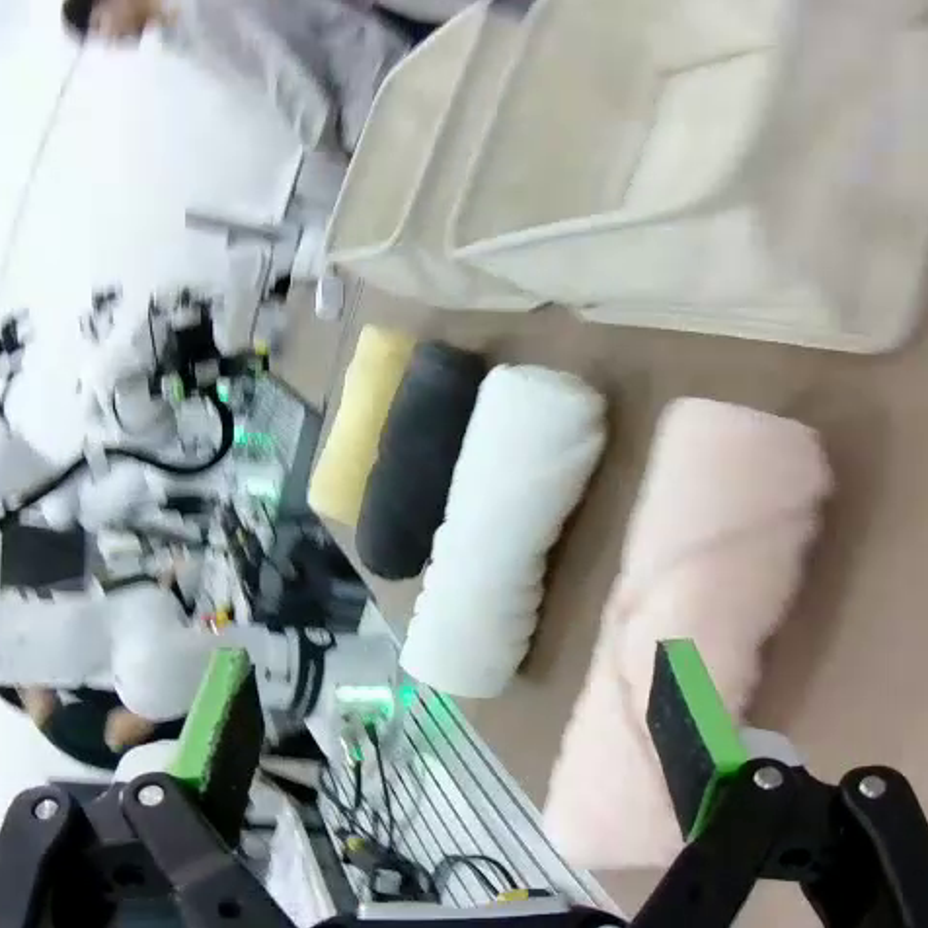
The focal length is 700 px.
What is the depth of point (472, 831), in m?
0.738
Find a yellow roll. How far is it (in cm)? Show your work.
Location: (377, 367)
Edges: (328, 516), (389, 329)
Size in the image = sqrt((389 - 328)^2 + (516 - 329)^2) = 197 px
Physical size ≈ 21.5 cm
Depth = focal length * physical size / size in the image = 700 * 21.5 / 197 = 76.4 cm
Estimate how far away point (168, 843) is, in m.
0.077
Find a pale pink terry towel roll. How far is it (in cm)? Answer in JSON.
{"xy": [735, 478], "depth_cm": 26.8}
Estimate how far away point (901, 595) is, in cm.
24.9
